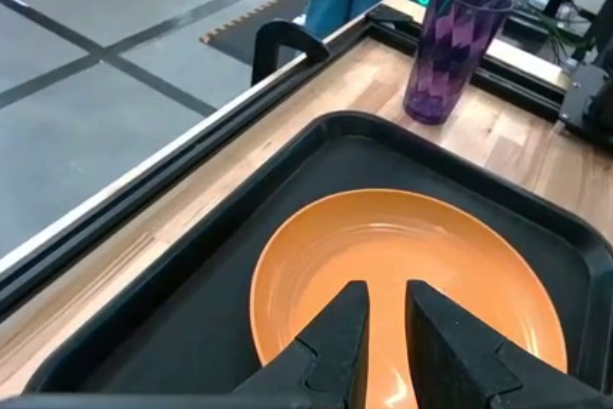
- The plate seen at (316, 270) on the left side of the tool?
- yes
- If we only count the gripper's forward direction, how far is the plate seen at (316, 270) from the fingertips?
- 0.258 m
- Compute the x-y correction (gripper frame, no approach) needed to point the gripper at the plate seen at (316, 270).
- 0.038 m to the left; 0.117 m down
